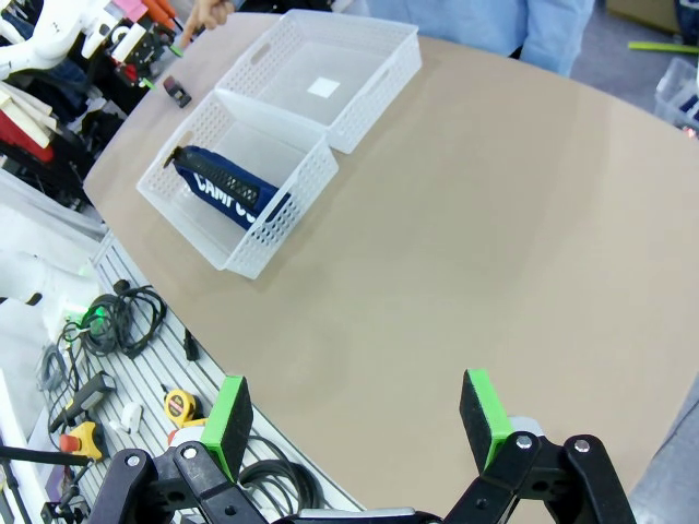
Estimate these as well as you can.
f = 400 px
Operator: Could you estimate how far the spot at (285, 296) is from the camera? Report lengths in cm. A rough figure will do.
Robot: Roughly 50 centimetres.
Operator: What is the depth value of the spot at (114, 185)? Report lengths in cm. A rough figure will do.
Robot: It's roughly 77 centimetres from the lens.
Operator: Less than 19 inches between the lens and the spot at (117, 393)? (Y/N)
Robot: N
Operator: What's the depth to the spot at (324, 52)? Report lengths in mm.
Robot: It's about 642 millimetres away.
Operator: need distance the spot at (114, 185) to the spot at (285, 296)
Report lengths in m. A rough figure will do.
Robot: About 0.57 metres, straight-line.
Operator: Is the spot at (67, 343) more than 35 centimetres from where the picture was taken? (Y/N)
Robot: Y
